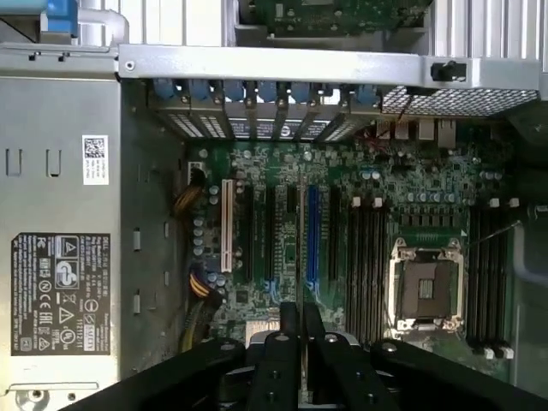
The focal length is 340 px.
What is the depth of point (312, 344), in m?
0.11
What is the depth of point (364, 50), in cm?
34.4
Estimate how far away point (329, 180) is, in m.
0.33
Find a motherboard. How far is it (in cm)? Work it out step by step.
Position in the image: (354, 227)
Opposite edges: (190, 244), (467, 250)
Apparent span = sqrt((467 - 190)**2 + (250 - 244)**2) = 277 px
True span ~ 27.6 cm
Depth = focal length * true span / apparent span = 340 * 27.6 / 277 = 33.9 cm
